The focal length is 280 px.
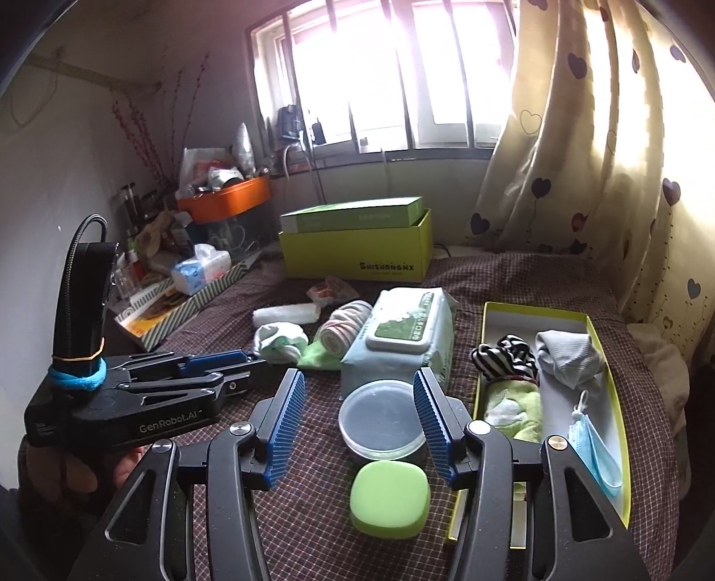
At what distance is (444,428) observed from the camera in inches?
3.15

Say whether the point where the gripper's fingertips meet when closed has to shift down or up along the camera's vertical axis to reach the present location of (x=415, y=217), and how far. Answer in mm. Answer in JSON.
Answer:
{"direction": "up", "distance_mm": 179}

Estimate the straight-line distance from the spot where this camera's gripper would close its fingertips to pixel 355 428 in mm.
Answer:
80

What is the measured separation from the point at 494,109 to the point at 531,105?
0.093 metres

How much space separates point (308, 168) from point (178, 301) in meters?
0.481

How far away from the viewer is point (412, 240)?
0.418 meters

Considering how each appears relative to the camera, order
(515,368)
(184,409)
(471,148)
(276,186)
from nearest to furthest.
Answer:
(184,409) < (515,368) < (471,148) < (276,186)

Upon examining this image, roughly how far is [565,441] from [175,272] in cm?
71.5

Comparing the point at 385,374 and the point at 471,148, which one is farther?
the point at 471,148

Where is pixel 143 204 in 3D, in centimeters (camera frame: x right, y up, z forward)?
(-87.9, 40.9, 82.1)

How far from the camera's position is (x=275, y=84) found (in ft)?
2.020

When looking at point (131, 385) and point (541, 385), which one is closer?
point (131, 385)

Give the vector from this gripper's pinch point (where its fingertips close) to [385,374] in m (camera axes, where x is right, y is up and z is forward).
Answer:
(0.024, -0.027, 0.109)

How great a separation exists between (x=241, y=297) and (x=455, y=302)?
393 millimetres

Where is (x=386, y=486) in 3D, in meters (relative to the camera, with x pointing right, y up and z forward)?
(0.019, -0.115, 0.145)

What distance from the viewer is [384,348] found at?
0.255 meters

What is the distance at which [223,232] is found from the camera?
0.694 metres

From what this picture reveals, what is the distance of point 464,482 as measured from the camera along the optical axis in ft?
0.210

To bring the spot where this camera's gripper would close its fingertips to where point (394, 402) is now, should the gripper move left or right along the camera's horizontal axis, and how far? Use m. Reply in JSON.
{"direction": "right", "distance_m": 0.028}

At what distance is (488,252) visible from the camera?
1.736 ft

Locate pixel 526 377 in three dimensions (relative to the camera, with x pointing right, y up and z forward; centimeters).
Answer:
(15.5, -6.8, 21.2)

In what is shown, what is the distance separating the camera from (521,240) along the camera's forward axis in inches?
20.10

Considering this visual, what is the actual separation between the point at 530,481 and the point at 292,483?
0.693 ft

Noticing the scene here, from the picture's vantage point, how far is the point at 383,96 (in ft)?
1.687

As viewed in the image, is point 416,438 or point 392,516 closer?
point 392,516

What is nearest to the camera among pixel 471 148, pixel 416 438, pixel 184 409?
pixel 184 409

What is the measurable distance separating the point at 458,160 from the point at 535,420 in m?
0.536
